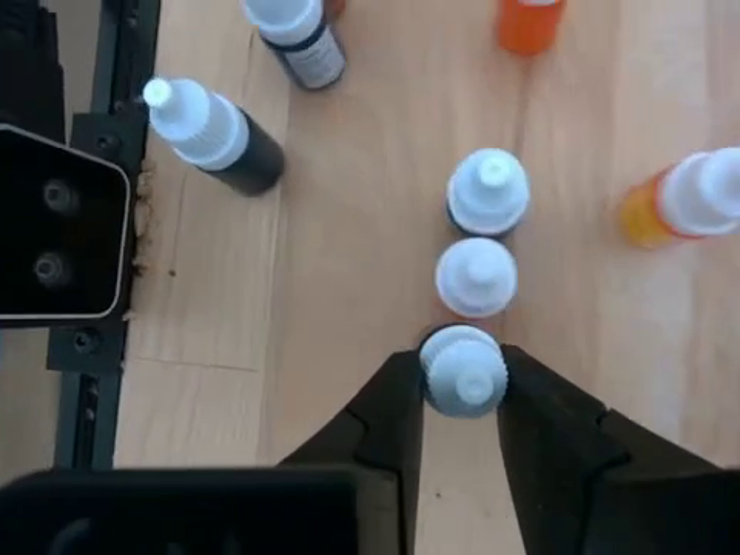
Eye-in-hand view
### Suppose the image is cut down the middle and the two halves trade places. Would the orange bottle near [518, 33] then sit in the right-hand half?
no

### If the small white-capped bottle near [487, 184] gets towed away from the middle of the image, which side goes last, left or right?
left

